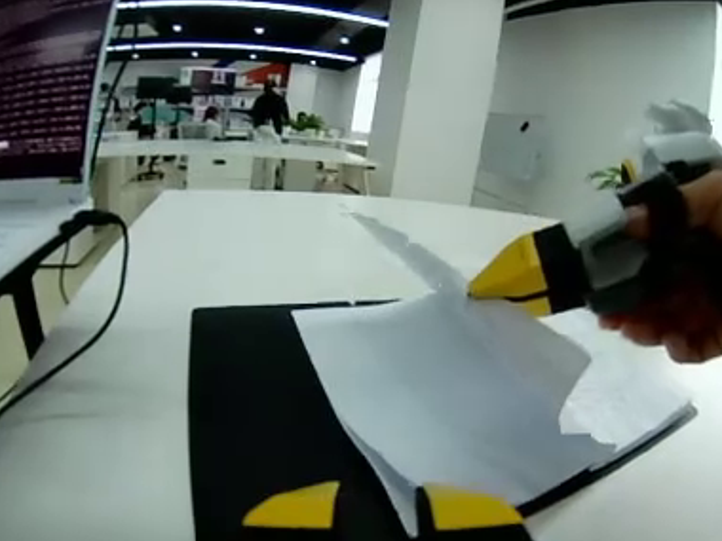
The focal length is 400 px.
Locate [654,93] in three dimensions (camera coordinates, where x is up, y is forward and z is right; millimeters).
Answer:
(1354, 2124, 2095)

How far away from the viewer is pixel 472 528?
0.245 ft

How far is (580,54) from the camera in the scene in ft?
9.056

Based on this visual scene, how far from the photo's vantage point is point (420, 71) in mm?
2731

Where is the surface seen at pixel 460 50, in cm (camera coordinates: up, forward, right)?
(175.4, 274.4, 75.3)

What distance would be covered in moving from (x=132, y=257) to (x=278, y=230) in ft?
0.936

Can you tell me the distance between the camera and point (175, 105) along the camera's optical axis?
477.6cm

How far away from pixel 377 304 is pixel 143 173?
5571mm

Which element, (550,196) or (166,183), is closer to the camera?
(550,196)

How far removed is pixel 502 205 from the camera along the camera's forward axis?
3687 mm

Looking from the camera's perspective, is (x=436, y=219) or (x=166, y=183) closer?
(x=436, y=219)

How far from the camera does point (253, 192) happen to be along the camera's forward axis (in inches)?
42.14

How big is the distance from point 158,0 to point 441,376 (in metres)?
5.456

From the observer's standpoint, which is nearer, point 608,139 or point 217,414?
point 217,414

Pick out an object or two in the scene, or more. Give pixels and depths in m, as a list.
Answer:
- folder [236, 397]: 0.291 m
- lifted sheet [436, 390]: 0.327 m

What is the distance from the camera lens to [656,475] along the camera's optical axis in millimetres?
232

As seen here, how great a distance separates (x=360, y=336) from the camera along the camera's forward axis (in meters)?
0.401

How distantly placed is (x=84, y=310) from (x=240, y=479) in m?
0.304
